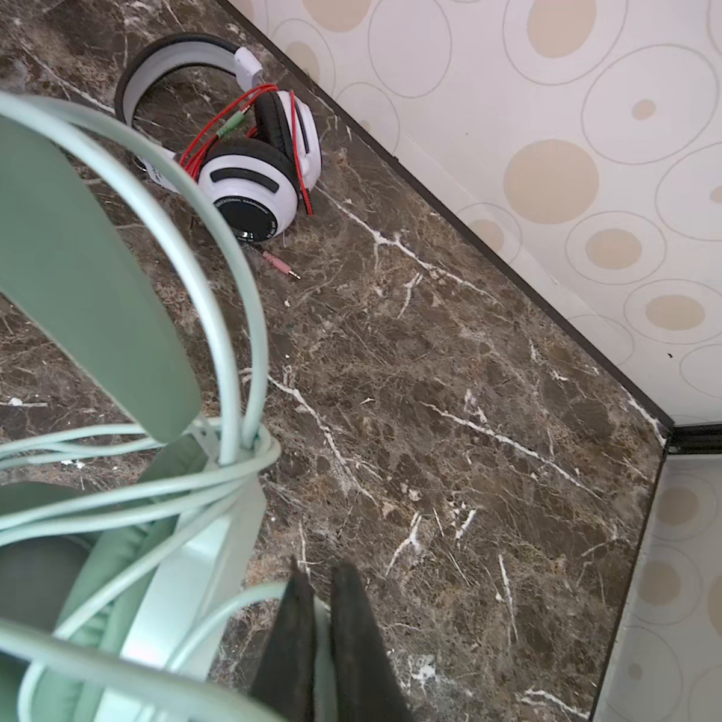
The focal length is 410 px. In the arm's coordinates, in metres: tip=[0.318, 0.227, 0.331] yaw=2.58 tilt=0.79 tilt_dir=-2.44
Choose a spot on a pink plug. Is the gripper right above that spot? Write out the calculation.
Pink plug: pixel (280, 263)
Going straight down, the gripper lands at: (222, 505)
Error right in the picture ≈ 0.048 m
Error up in the picture ≈ 0.239 m
Picture right, in the arm's axes = (cos(yaw), sin(yaw)) = (cos(2.58), sin(2.58)) = (-0.846, 0.533)
Picture up, in the arm's axes = (-sin(yaw), cos(yaw)) = (-0.533, -0.846)
Move = error right × picture right + error up × picture up = 0.048 × (-0.846, 0.533) + 0.239 × (-0.533, -0.846) = (-0.168, -0.177) m
Goal = tip + move = (0.318, 0.227) + (-0.168, -0.177) = (0.150, 0.050) m
Length of the move = √((-0.168)² + (-0.177)²) = 0.244 m
Lined up (within 0.02 m)? 0.244 ≥ 0.02, so no
